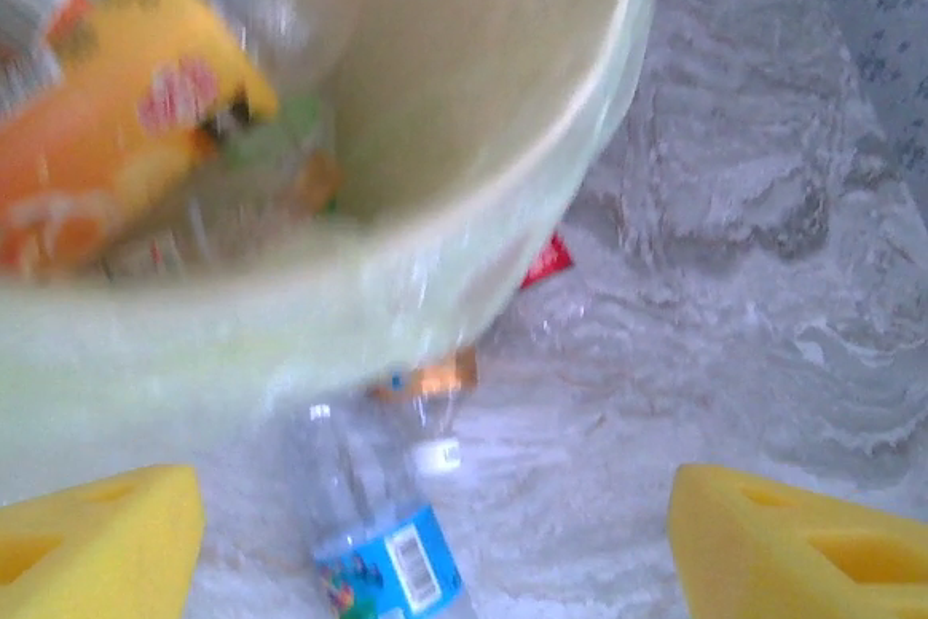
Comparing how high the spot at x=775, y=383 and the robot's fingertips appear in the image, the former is higher.
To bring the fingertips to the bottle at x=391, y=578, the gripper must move 2.0 centimeters to the left, 20.1 centimeters down and 14.2 centimeters forward.
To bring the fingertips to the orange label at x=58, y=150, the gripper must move 10.9 centimeters to the left, 2.4 centimeters up and 10.7 centimeters forward.
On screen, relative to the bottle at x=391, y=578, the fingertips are higher.
